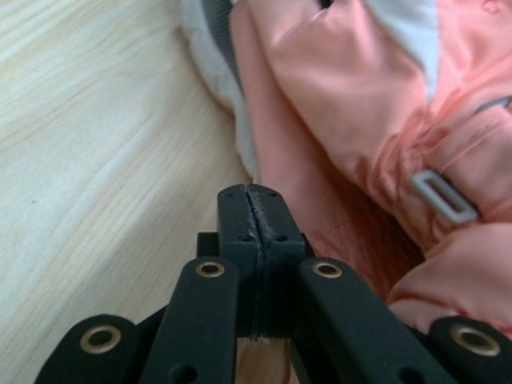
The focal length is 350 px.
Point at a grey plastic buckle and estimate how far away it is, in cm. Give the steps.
Pixel: (442, 196)
Opposite edges: (419, 173), (467, 222)
Size in pixels = √((467 − 419)² + (222 − 173)²) = 69 px
True size ≈ 1.8 cm
Distance from the camera = focal length × true size / size in pixels = 350 × 1.8 / 69 = 9.1 cm
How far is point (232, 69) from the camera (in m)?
0.160
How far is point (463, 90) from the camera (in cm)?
12.8
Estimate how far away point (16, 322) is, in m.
0.107
